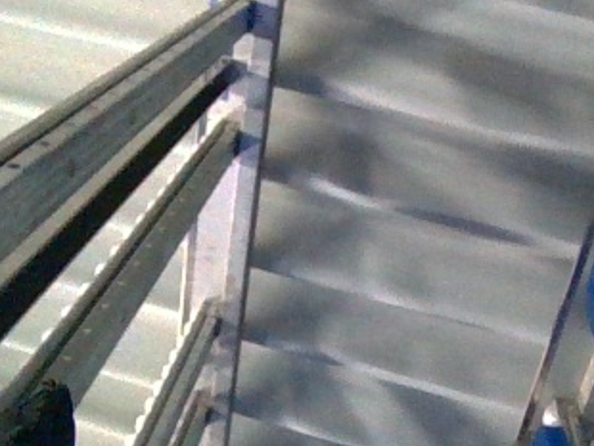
Depth check: is pixel (297, 215) in front of pixel (87, 104) from the camera's point of view?
Answer:
no
Depth check: is pixel (432, 39) in front of pixel (217, 295) from the camera's point of view?
Answer:
yes
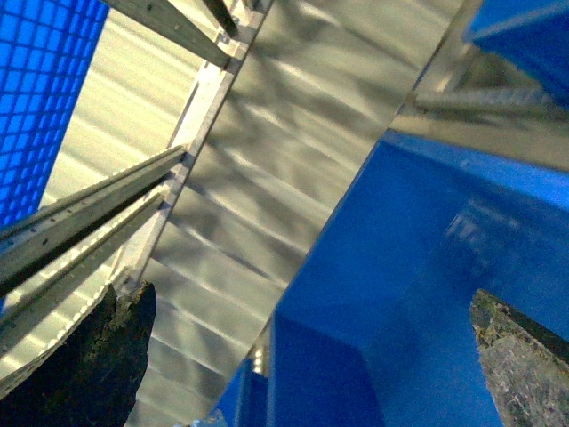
Depth check: is pixel (386, 248) in front of pixel (247, 234) from the camera's point of view?
Answer:
yes
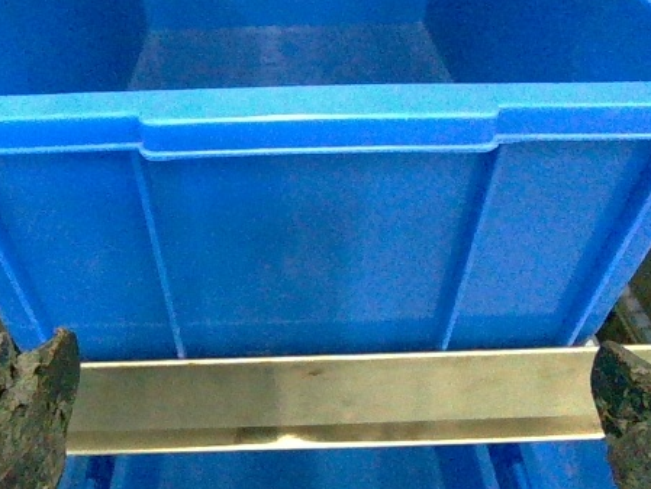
Depth check: is pixel (241, 77) in front of pixel (174, 126) from the camera's point of view?
Answer:
no
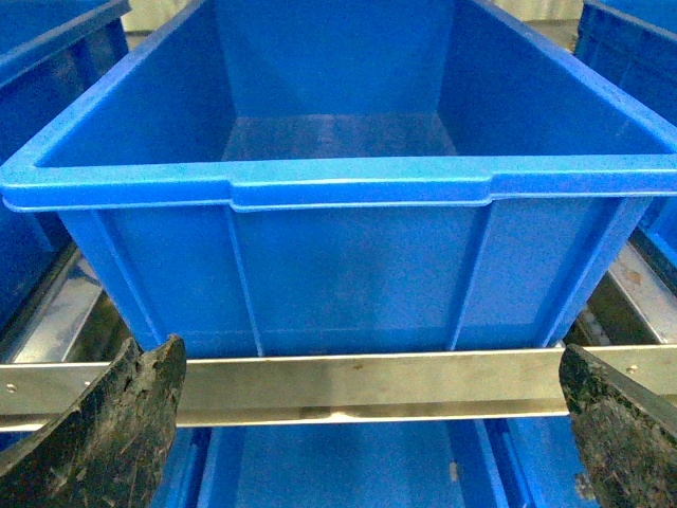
Depth check: is pixel (315, 118) in front of pixel (290, 379) from the camera's point of view?
Answer:
no
